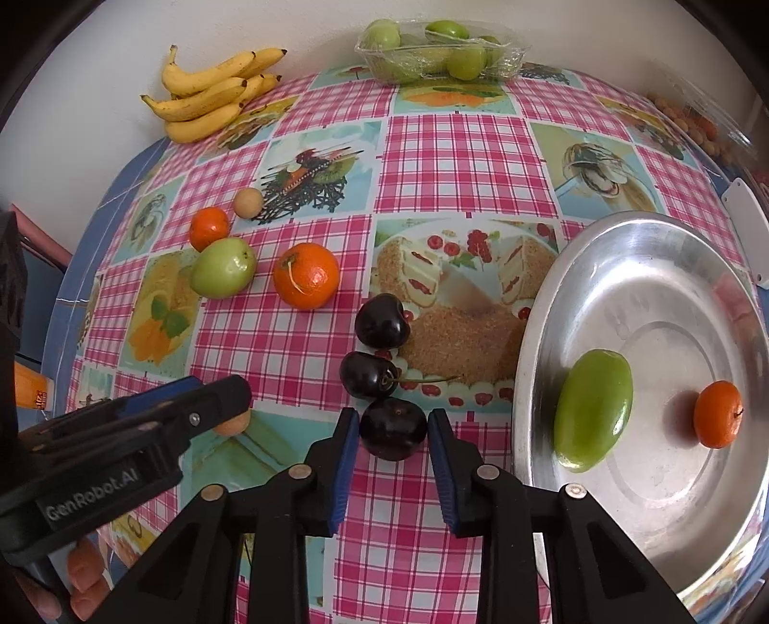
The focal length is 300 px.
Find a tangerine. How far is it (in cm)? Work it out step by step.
Pixel: (305, 276)
Opposite edges: (282, 300), (331, 252)
Span in the image = sqrt((331 - 282)**2 + (300 - 252)**2) = 69 px
Real span ~ 3.6 cm
Depth = focal length * real span / span in the image = 300 * 3.6 / 69 = 15.7 cm
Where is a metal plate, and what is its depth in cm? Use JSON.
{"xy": [639, 287], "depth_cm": 13.4}
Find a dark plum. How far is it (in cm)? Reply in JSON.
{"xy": [393, 425], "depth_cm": 11.8}
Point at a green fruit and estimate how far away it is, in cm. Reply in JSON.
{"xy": [596, 393], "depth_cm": 10.0}
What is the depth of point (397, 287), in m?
0.164
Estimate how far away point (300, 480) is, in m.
0.074
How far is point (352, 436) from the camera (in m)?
0.106
